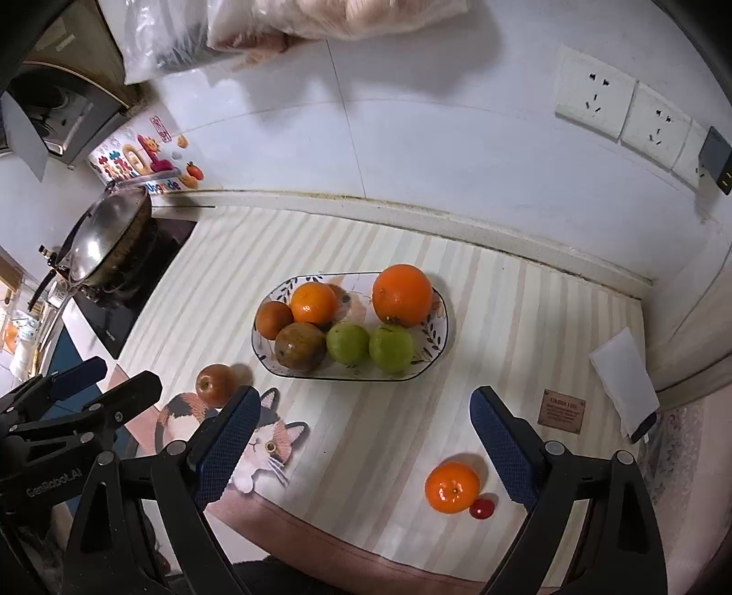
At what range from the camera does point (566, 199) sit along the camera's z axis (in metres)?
0.293

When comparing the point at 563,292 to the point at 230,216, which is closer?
the point at 563,292

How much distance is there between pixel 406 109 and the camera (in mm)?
286

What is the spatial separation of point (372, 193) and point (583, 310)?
40.2cm

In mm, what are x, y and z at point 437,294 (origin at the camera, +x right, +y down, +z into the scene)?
(100, -22, 376)

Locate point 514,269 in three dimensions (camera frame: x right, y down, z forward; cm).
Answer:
(24.1, -6.6, 40.6)

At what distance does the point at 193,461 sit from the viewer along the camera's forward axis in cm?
6.3

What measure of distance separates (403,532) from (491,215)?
0.460m

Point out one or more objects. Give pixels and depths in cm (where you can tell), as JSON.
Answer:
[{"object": "red apple", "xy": [214, 384], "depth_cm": 33.7}, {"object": "oval patterned plate", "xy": [436, 347], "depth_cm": 34.8}, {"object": "white folded paper", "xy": [624, 380]}, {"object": "small brown card", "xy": [561, 410], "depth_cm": 29.6}, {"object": "cherry tomato", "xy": [482, 508], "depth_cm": 25.2}]

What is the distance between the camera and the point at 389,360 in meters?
0.319

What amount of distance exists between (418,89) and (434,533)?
20.98 inches

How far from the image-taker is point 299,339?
0.330 meters

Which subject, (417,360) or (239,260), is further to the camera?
(239,260)

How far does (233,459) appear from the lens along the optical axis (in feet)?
0.270

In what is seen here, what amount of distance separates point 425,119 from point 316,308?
0.939ft

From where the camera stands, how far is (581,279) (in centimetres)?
37.5

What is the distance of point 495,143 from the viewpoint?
0.919 ft

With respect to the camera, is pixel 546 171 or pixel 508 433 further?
pixel 546 171
